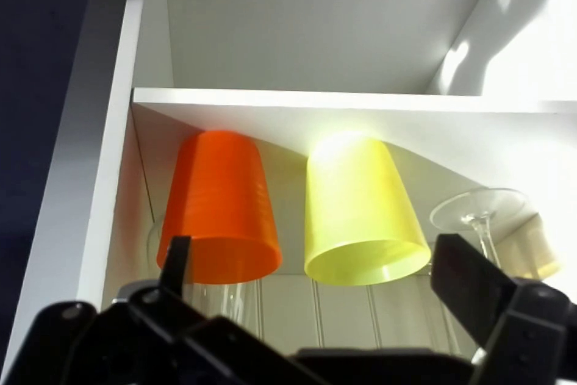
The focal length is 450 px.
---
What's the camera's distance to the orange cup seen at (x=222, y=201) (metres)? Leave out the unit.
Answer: 0.257
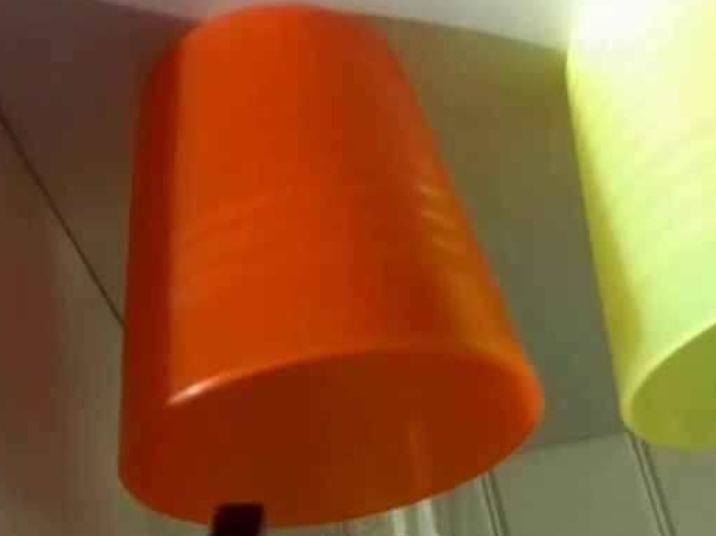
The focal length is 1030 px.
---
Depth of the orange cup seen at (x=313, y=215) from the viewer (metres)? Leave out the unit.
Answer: 0.167
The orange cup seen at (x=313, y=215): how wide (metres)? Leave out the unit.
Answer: 0.064
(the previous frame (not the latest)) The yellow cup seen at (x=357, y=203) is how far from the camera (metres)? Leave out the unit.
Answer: 0.267
